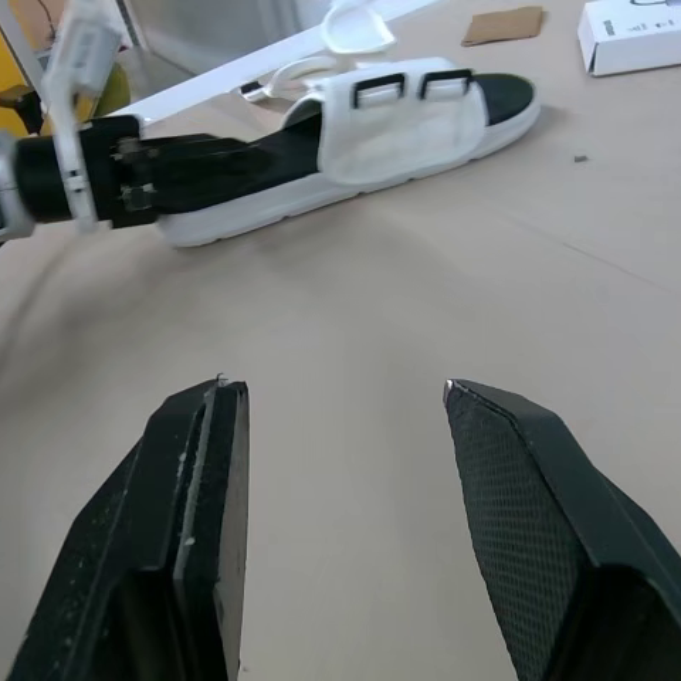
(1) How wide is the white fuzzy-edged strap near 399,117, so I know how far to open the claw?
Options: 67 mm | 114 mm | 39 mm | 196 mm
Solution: 67 mm
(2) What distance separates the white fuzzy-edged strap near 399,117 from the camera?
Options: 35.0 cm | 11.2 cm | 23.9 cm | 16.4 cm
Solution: 35.0 cm
